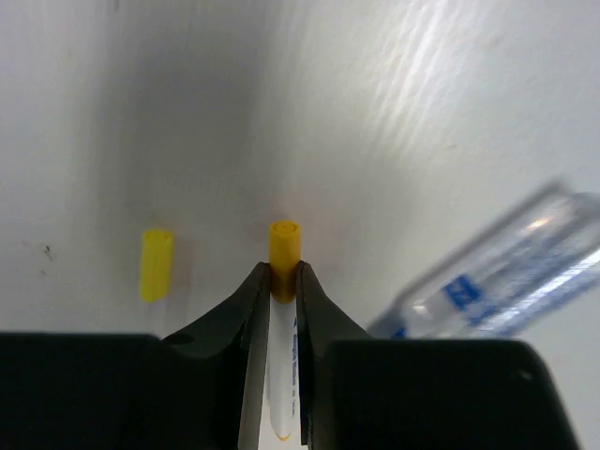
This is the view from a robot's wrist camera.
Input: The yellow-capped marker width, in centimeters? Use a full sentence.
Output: The yellow-capped marker is roughly 1 cm across.
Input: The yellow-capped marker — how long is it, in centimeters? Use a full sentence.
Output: Along its longest axis, the yellow-capped marker measures 3 cm.
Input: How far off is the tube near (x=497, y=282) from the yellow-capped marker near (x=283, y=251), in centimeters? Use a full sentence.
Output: Measured point to point, the yellow-capped marker and the tube are 9 cm apart.
